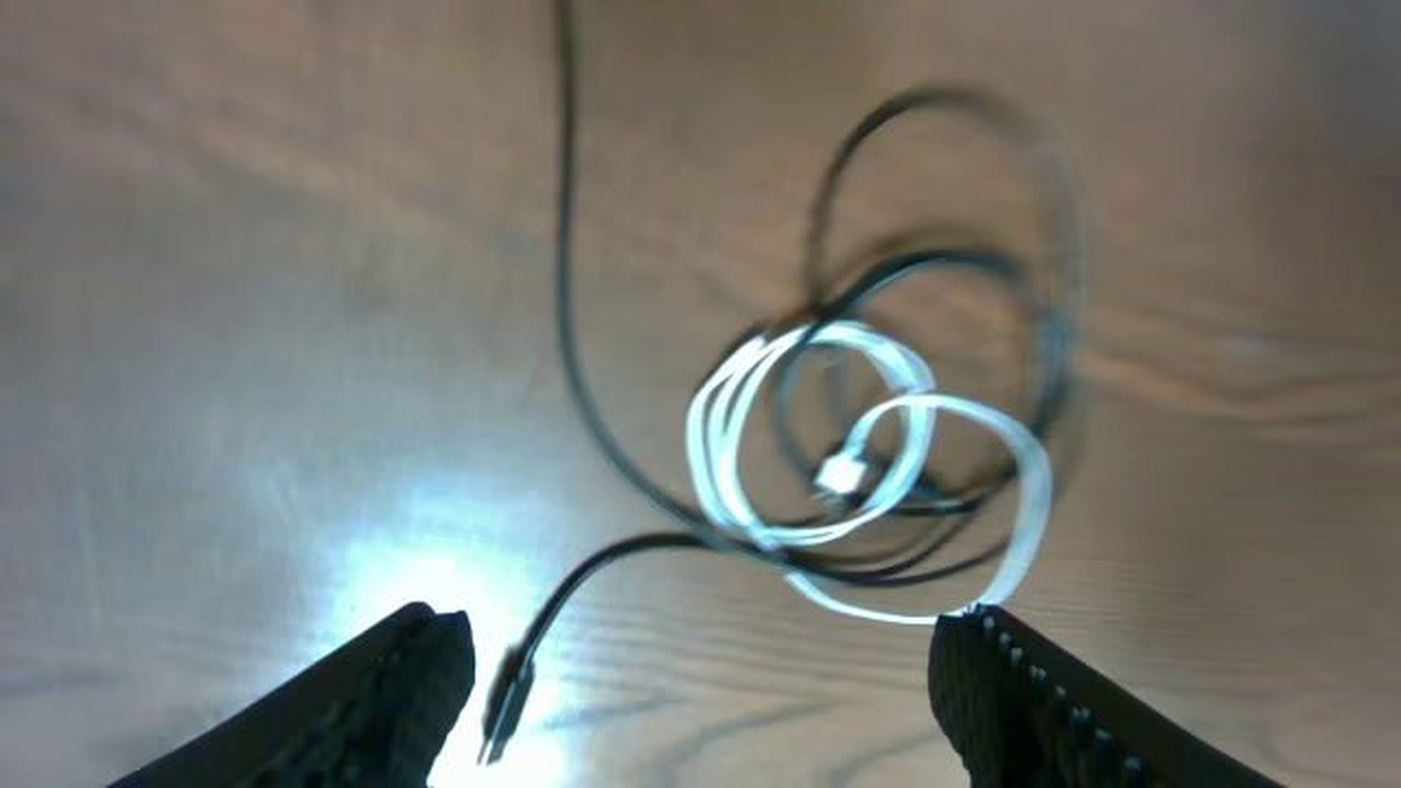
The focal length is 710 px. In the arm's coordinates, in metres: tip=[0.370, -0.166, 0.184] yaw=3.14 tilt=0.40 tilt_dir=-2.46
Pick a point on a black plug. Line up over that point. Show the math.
Black plug: pixel (513, 681)
Where the gripper would land: (547, 378)
Offset right in the picture ≈ -0.019 m
Offset up in the picture ≈ -0.130 m
Picture right, in the arm's axes = (cos(yaw), sin(yaw)) = (cos(3.14), sin(3.14)) = (-1.000, 0.002)
Picture up, in the arm's axes = (-sin(yaw), cos(yaw)) = (-0.002, -1.000)
Move = offset right × picture right + offset up × picture up = -0.019 × (-1.000, 0.002) + (-0.130) × (-0.002, -1.000) = (0.019, 0.130) m
New position = tip + move = (0.370, -0.166) + (0.019, 0.130) = (0.389, -0.036) m
Length of the move = √(0.019² + 0.130²) = 0.131 m
Lined up already (within 0.02 m)? 0.131 ≥ 0.02, so no
